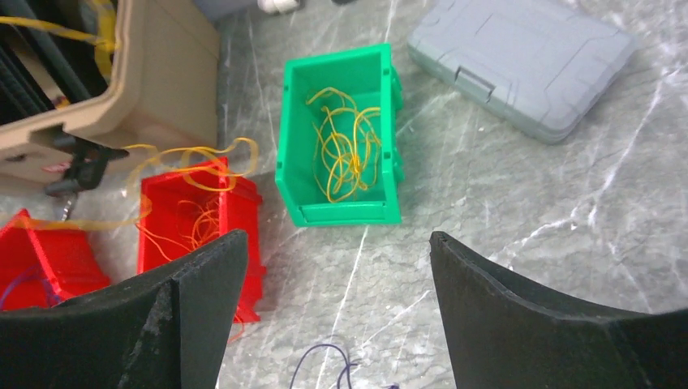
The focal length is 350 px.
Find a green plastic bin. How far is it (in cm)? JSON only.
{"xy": [357, 70], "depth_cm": 39.2}
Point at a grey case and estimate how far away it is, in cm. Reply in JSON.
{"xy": [529, 56], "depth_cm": 34.3}
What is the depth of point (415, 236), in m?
0.382
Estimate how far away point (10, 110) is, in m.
0.482
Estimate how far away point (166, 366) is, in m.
0.085
